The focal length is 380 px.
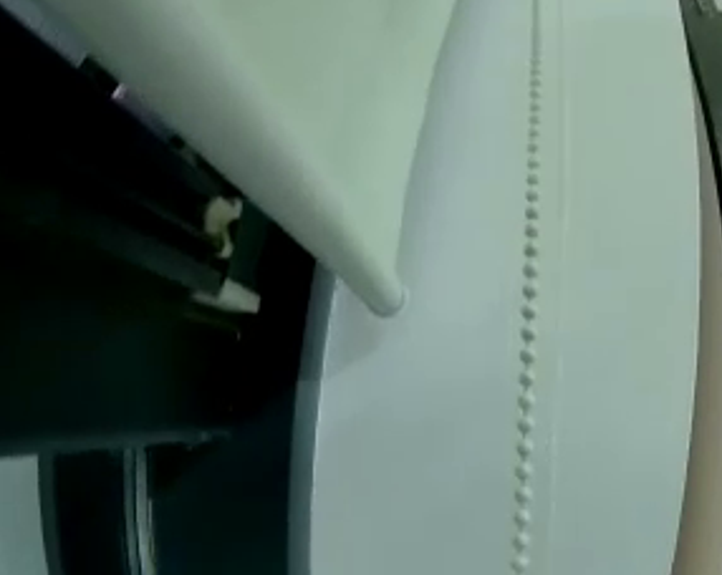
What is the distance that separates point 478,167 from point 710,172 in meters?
0.22

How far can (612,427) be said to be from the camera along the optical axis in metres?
0.16

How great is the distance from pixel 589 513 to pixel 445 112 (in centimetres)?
26.5

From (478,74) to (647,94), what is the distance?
12.0 centimetres

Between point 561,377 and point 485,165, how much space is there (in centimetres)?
13.9

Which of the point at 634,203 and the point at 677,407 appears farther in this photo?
the point at 634,203

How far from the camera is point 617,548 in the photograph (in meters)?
0.13

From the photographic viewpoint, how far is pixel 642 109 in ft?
0.73

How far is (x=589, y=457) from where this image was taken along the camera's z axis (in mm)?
156

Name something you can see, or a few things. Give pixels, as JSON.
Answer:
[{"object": "bead chain", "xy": [526, 281]}]

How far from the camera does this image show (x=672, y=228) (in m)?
0.19

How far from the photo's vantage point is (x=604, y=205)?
0.671 ft

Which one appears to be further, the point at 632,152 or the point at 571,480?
the point at 632,152

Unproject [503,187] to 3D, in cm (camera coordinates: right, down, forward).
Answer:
(8.1, -6.4, 22.7)

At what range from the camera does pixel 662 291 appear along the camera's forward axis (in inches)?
6.89

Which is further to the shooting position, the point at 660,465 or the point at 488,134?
the point at 488,134

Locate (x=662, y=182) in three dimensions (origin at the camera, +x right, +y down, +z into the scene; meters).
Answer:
(0.178, -0.081, 0.198)

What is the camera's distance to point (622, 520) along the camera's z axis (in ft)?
0.45
